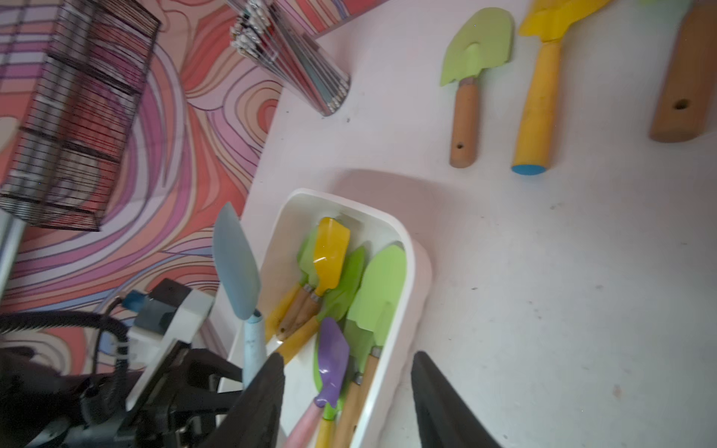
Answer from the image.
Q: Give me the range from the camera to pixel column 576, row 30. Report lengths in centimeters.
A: 22.7
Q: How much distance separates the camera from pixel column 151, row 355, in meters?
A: 0.225
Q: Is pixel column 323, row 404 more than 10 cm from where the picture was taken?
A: Yes
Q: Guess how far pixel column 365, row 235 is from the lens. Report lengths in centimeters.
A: 33.8
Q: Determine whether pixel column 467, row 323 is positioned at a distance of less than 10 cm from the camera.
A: No
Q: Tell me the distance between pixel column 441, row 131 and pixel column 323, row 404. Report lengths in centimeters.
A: 34.5
